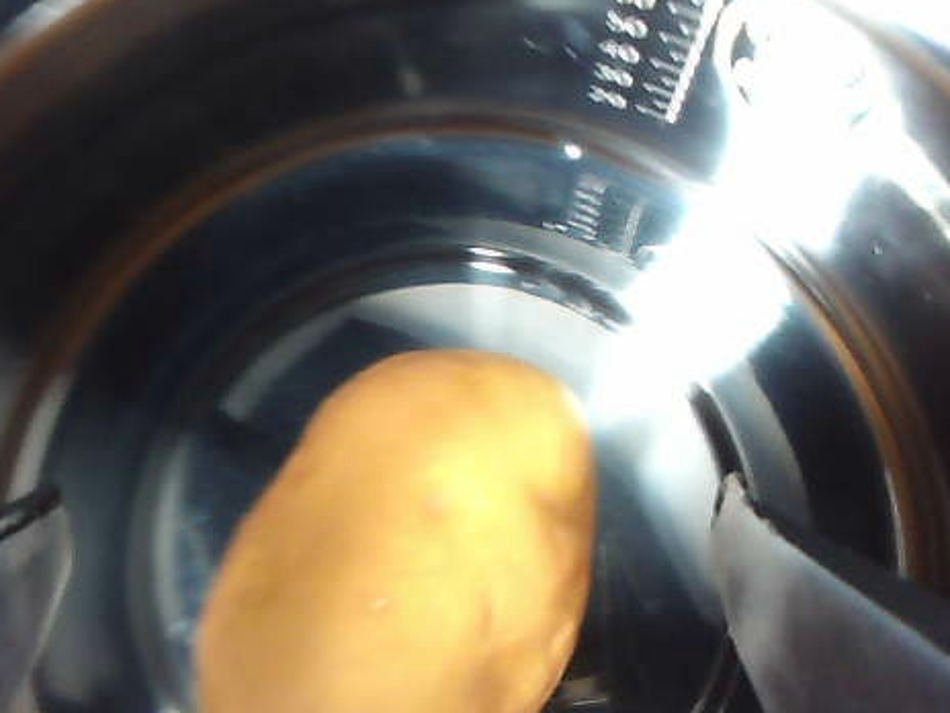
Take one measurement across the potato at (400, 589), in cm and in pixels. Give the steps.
Physical size ≈ 6.5 cm
Opposite edges: (209, 589), (588, 589)
Size in pixels = 588 - 209 = 379 px
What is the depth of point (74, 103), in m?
0.17
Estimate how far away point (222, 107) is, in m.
0.18
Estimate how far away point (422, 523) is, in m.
0.14
